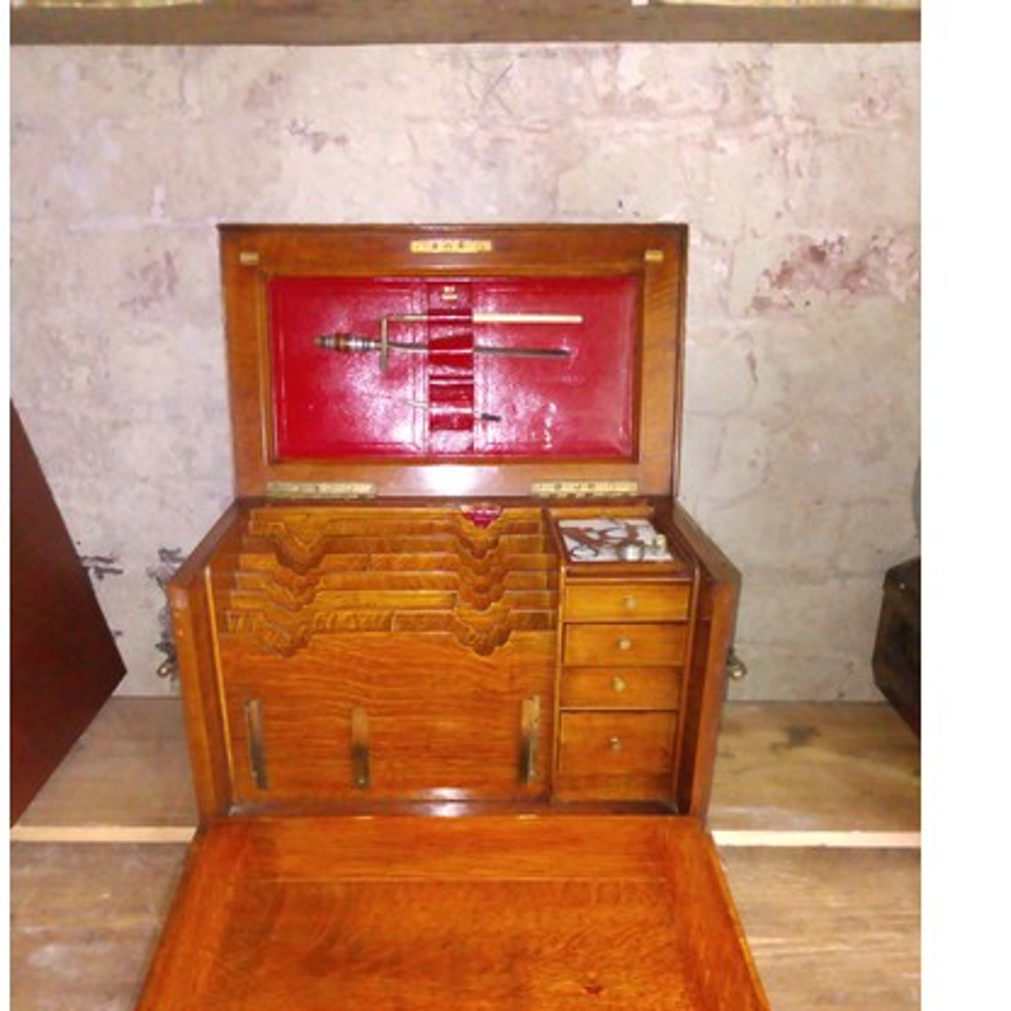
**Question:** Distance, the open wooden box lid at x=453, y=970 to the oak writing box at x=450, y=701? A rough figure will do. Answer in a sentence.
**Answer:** The distance from the open wooden box lid at x=453, y=970 to the oak writing box at x=450, y=701 is 0.20 metres.

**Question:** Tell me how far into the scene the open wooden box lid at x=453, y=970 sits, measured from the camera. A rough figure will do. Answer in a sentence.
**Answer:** From the viewpoint of this photo, the open wooden box lid at x=453, y=970 is 0.93 metres away.

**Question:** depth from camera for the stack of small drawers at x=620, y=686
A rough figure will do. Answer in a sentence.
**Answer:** The z-distance from the camera to the stack of small drawers at x=620, y=686 is 1.06 metres.

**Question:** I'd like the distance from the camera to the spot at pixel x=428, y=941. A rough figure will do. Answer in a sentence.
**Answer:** From the lens, the spot at pixel x=428, y=941 is about 0.95 metres away.

